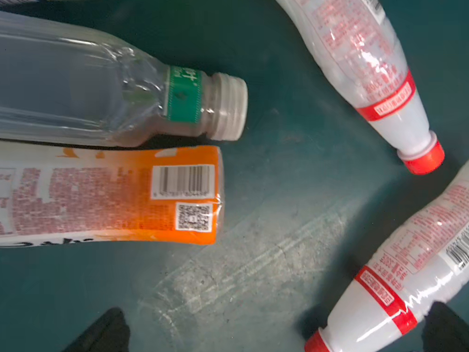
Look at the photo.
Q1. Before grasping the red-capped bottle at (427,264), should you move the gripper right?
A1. yes

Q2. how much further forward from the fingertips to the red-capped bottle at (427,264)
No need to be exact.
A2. ~10cm

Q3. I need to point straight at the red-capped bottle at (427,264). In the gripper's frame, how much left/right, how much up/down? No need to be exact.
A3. 11cm to the right, 8cm down

